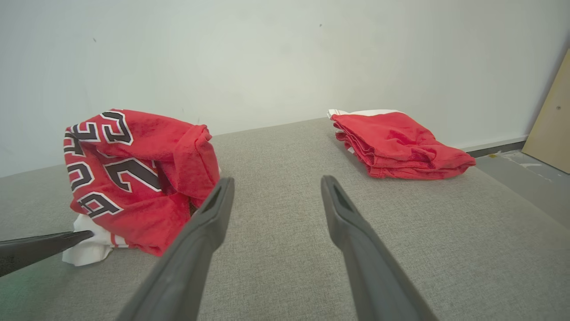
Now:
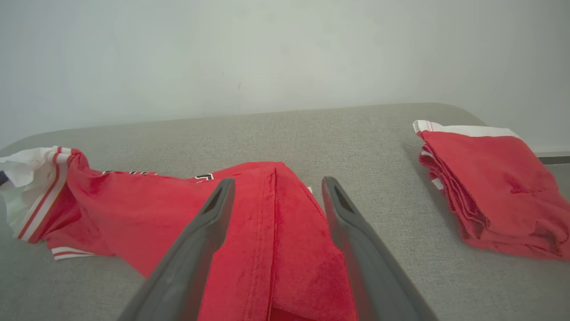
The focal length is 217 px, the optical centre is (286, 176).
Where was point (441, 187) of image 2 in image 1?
[353, 151]
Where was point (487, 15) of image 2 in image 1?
[379, 50]
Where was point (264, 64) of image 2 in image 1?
[218, 100]
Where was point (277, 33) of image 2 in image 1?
[226, 75]
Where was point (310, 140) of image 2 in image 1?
[257, 140]
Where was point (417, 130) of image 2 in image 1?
[329, 115]
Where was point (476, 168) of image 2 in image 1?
[369, 129]
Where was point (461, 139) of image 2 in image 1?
[360, 117]
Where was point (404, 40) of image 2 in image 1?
[324, 74]
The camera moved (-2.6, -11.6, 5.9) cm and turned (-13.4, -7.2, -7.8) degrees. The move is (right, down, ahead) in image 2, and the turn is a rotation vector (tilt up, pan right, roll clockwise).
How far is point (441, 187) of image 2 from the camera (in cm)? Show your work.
Match in image 1: (353, 151)
Lens distortion: small
Corrected for the turn = (353, 151) rotated by (13.4, 7.2, 7.8) degrees = (396, 107)
Disparity in y = 107 - 187 = -80 px
Pixels from centre = 107 - 176 = -69 px
Depth = (focal length · move down - pixels from centre · move ahead) / disparity = (217 · (-11.6) - (-69) · 5.9) / (-80) = (-2517.2 - (-407.1)) / (-80) = -2110.1 / (-80) = 26.4 cm
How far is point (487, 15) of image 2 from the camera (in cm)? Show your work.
Match in image 1: (379, 50)
Lens distortion: too large to triangulate
Estimated depth ≈ 43.2 cm
